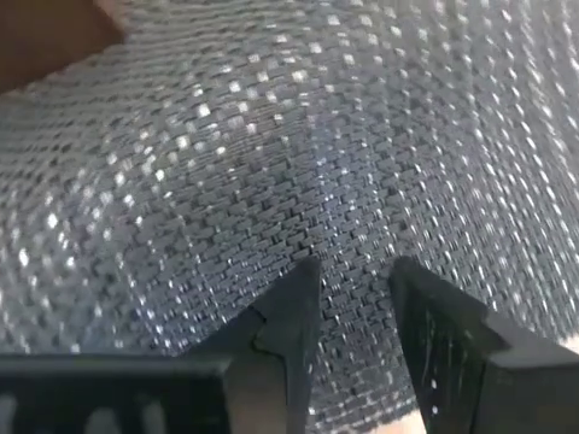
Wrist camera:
How far off is the mat at (349, 205) from point (454, 151)? Report lengths in centimetres. Round it. approx. 3 cm
Between point (444, 52) and point (237, 150), what's the distance? Report lengths in centimetres. Round it. approx. 6 cm
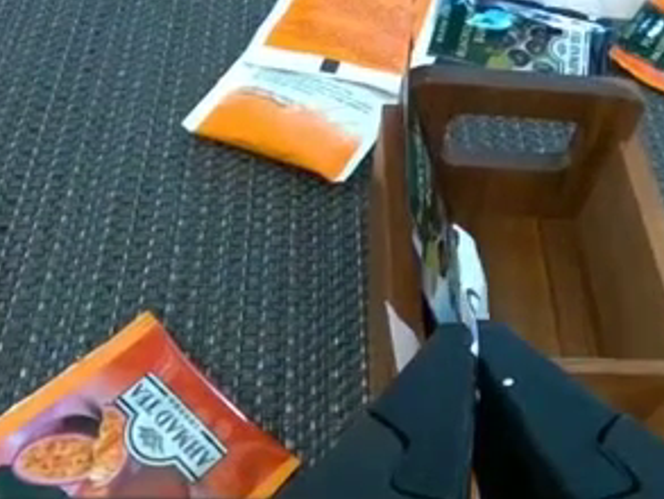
How far off is the woven mat at (130, 223) from point (23, 200)? Report lengths in centimetres. Round it. approx. 4 cm
Between point (447, 103) and point (191, 357), what's the distance? Report lengths in centimetres. Round it. approx. 10 cm
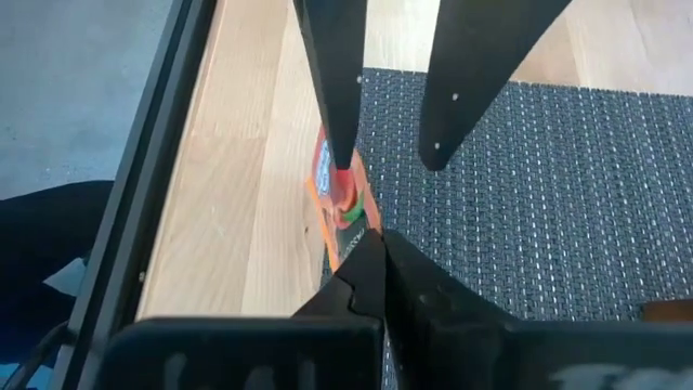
How far off is point (166, 172) from point (623, 297)? Report lengths in centimetres. Round it. approx. 24 cm
Between point (472, 189) and point (316, 51), what's the distance? Report lengths in centimetres. Round it. approx. 13 cm
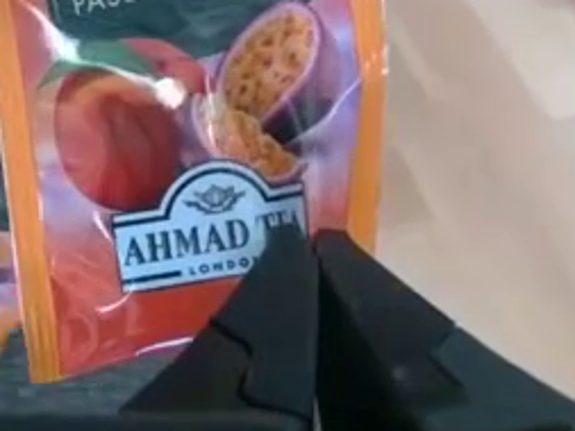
How far off is point (446, 100) from the orange sachet at (178, 100)? Report lengths in centimetres. Round it. approx. 26 cm
Between point (435, 57) and point (371, 330), what's the distance? Report lengths in centimetres. Round it. approx. 32 cm
